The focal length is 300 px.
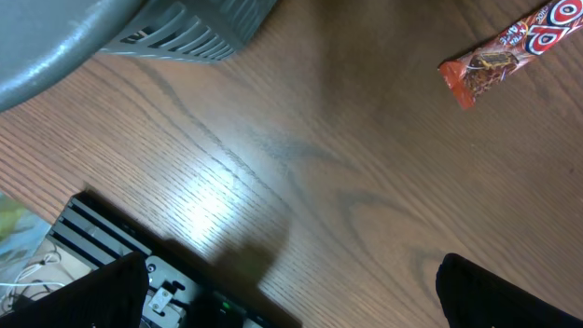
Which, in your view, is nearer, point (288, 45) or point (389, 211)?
point (288, 45)

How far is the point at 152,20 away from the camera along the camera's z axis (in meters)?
0.11

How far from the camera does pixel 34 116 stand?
328 mm

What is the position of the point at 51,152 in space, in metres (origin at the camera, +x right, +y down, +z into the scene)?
(-0.268, -0.013, 0.335)

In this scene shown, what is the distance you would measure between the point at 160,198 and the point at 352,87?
24.4cm

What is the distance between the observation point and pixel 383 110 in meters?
0.32

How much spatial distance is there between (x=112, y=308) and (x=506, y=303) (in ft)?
0.31

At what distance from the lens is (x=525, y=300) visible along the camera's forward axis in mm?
63

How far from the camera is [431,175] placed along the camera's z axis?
13.15 inches

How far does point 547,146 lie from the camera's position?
32.7cm

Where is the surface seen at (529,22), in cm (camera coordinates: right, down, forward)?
(23.9, -14.2, 30.0)

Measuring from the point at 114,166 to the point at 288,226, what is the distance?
0.21m

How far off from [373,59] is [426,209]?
0.18 m

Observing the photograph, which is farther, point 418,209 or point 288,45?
point 418,209

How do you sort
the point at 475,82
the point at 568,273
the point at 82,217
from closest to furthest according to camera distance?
the point at 475,82 → the point at 82,217 → the point at 568,273

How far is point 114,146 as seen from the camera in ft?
1.09

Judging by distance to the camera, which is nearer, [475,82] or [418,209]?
[475,82]

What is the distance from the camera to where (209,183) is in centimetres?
33.8

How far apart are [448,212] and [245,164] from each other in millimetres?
234

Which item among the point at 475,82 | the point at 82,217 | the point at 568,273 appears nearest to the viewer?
the point at 475,82

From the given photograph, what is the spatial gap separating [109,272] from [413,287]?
35.9 centimetres

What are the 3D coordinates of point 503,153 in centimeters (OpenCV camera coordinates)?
(23.2, -1.2, 32.9)

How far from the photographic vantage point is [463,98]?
310 mm
